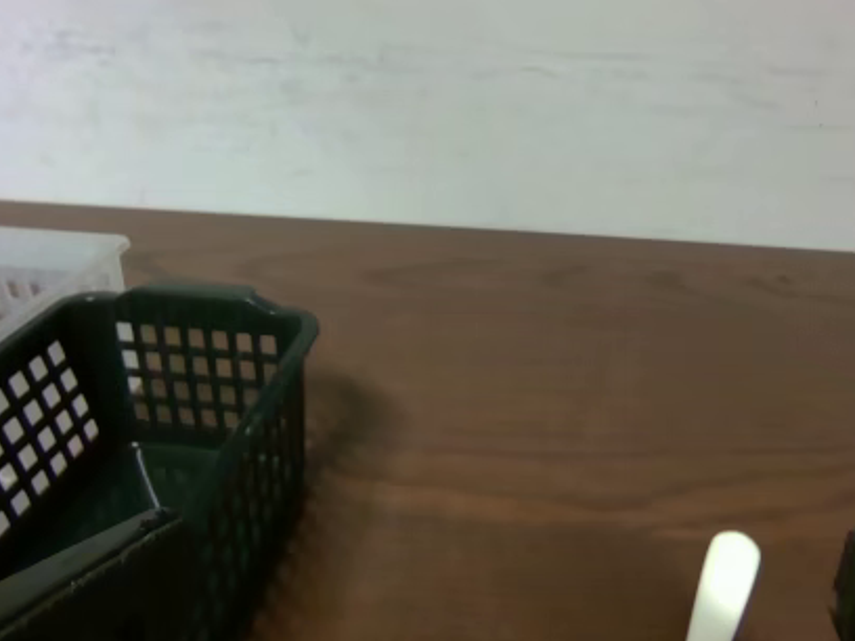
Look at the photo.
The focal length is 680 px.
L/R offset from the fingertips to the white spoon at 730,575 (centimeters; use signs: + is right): +10
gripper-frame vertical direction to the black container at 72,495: down
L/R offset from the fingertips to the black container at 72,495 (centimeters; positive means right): -21
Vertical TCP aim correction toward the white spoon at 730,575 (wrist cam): down
